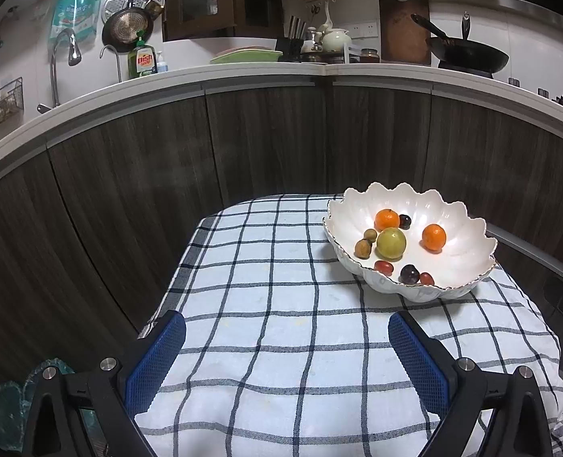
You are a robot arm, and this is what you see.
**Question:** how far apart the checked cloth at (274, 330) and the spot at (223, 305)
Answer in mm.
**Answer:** About 79 mm.

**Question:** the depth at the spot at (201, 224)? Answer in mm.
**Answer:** About 485 mm.

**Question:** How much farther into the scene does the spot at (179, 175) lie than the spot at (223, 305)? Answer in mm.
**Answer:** About 254 mm.

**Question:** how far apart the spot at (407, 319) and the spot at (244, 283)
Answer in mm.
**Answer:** About 278 mm.

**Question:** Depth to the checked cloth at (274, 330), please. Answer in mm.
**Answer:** About 274 mm.

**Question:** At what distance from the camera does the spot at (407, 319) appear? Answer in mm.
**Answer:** About 91 mm.

